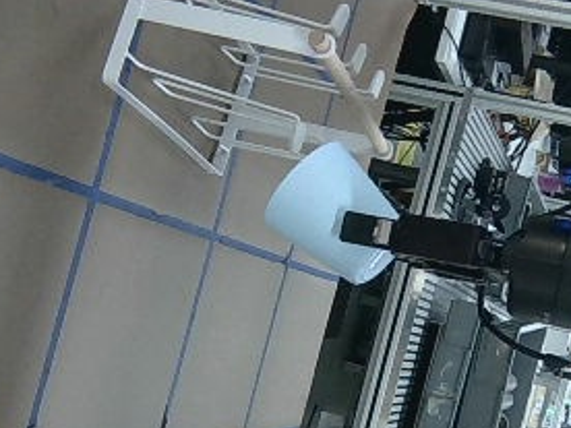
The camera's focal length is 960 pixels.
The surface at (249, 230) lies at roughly 1128 mm from the camera.
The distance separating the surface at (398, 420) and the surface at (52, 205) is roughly 1475 mm.
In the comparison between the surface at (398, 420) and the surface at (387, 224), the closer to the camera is the surface at (387, 224).
